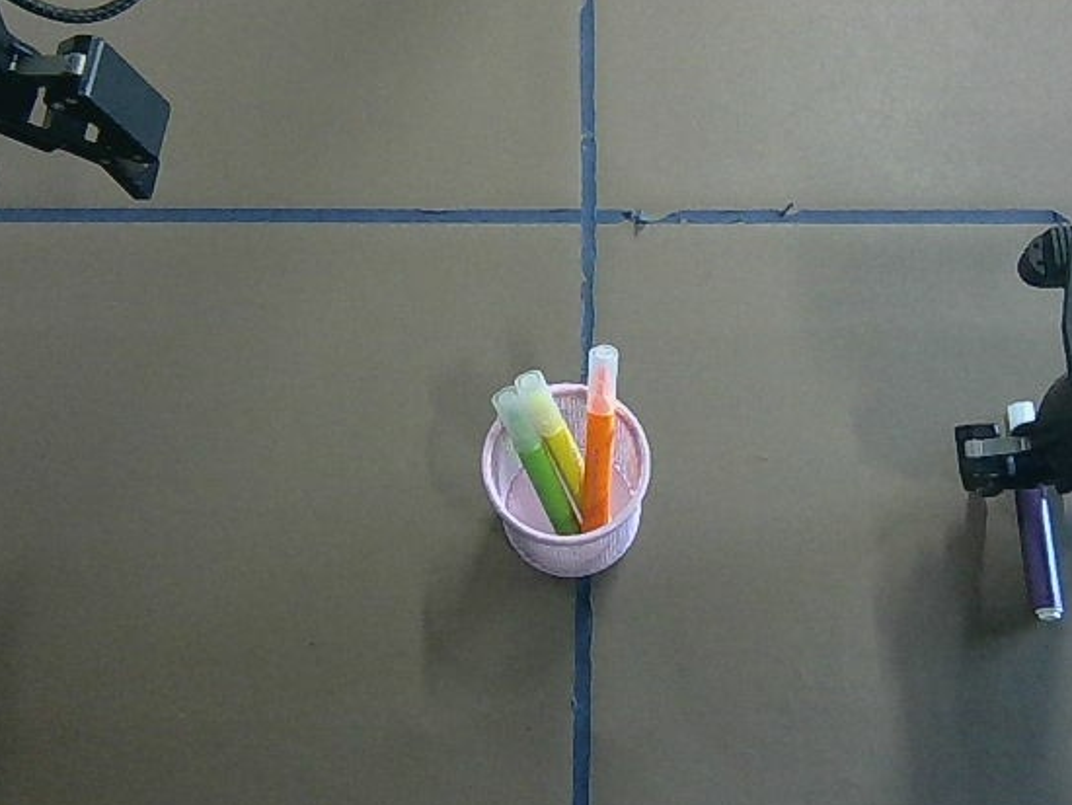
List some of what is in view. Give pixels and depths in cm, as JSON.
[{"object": "yellow highlighter pen", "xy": [548, 414], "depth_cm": 75.0}, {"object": "orange highlighter pen", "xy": [599, 402], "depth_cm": 74.0}, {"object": "green highlighter pen", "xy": [517, 420], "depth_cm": 74.2}, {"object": "pink mesh pen holder", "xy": [609, 552], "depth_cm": 80.4}]
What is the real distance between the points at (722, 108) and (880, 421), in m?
0.24
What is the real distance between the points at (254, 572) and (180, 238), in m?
0.23
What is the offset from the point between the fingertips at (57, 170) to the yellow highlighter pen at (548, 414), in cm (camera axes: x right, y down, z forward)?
22.4, 11.7, 11.1
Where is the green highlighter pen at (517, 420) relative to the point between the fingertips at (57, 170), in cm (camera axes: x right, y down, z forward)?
20.8, 12.0, 10.4
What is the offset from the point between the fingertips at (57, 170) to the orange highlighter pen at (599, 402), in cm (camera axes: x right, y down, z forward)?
25.3, 11.0, 10.1
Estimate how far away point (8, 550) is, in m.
0.82
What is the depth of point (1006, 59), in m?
0.94
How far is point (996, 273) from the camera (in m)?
0.89
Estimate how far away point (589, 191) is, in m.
0.90
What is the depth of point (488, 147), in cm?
91.6
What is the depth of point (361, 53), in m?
0.94
